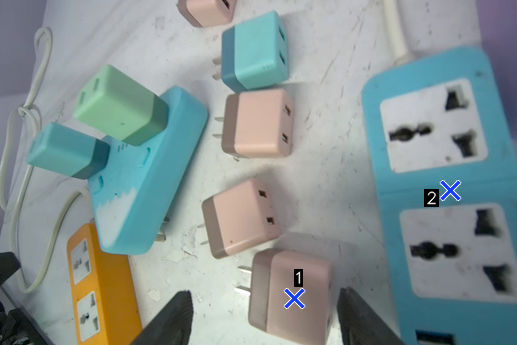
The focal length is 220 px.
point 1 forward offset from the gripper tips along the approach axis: 1.6 centimeters.
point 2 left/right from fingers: 7.9 centimeters to the right.
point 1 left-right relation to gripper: Right.
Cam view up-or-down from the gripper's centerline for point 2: Up.
